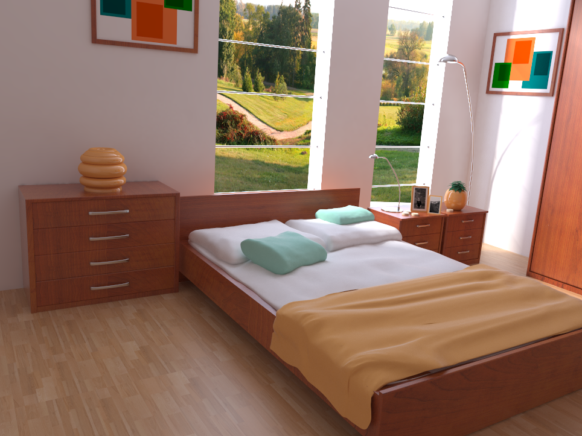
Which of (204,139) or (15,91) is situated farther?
(204,139)

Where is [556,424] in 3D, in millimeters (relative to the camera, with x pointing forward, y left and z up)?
(2139, -1061, -828)

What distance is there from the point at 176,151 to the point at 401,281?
5.61ft

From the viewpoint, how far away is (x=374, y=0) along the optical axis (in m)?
4.02

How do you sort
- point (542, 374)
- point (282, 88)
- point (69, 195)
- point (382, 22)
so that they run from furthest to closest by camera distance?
point (282, 88)
point (382, 22)
point (69, 195)
point (542, 374)

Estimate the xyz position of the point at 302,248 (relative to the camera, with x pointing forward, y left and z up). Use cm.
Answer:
(293, -6, -17)

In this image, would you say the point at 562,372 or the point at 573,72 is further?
the point at 573,72

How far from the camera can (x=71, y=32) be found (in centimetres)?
303

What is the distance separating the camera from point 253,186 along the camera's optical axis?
6190mm

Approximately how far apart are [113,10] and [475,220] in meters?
2.93

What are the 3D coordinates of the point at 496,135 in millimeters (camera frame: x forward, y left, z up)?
(4692, -1811, 729)

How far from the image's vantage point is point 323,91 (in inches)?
159

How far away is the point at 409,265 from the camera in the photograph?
3.10 m

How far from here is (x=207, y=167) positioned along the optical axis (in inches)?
143

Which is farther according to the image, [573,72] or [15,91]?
[573,72]

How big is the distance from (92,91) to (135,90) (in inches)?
9.9

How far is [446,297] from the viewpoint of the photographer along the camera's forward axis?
252cm

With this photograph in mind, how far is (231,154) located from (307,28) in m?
1.65

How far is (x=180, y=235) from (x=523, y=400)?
2128mm

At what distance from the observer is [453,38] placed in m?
4.52

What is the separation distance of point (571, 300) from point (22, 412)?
2456 mm

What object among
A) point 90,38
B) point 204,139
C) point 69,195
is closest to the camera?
point 69,195

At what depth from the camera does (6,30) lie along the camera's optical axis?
2865mm
